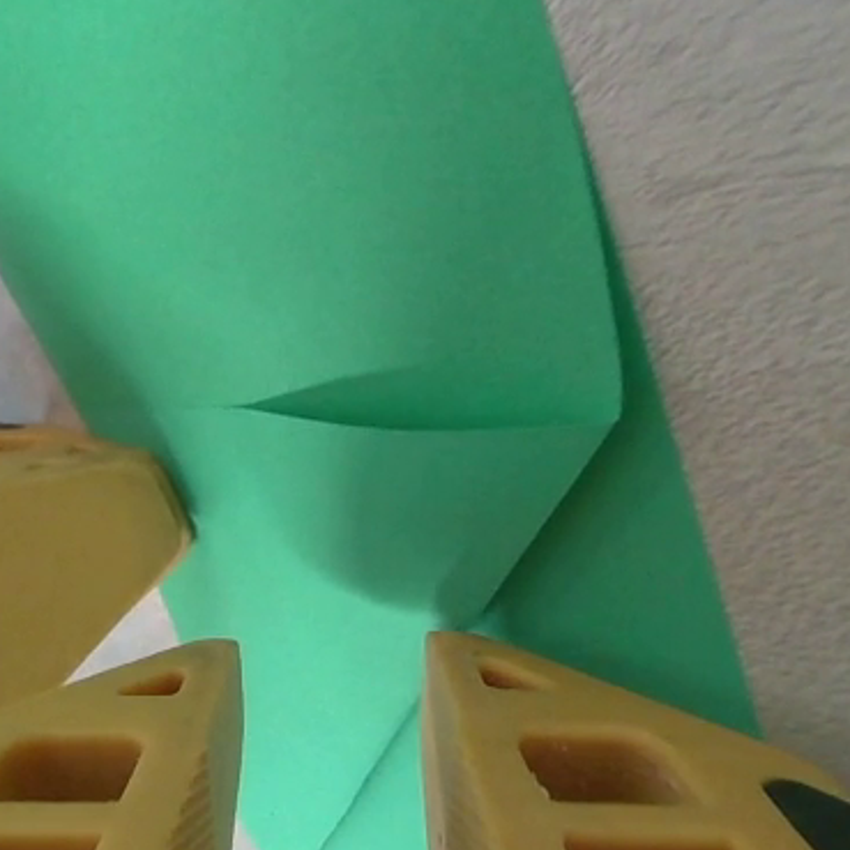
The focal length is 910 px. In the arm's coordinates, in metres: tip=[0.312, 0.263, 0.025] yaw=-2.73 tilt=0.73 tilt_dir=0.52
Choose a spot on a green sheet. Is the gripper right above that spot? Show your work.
Green sheet: pixel (219, 56)
Where the gripper would land: (406, 610)
Offset right in the picture ≈ -0.026 m
Offset up in the picture ≈ 0.056 m
Picture right, in the arm's axes = (cos(yaw), sin(yaw)) = (cos(-2.73), sin(-2.73)) = (-0.916, -0.400)
Picture up, in the arm's axes = (-sin(yaw), cos(yaw)) = (0.400, -0.916)
Move = offset right · picture right + offset up · picture up = -0.026 · (-0.916, -0.400) + 0.056 · (0.400, -0.916) = (0.046, -0.041) m
New position = tip + move = (0.312, 0.263) + (0.046, -0.041) = (0.358, 0.222) m
Length of the move = √(0.046² + (-0.041)²) = 0.062 m
Lined up (within 0.02 m)? 0.062 ≥ 0.02, so no
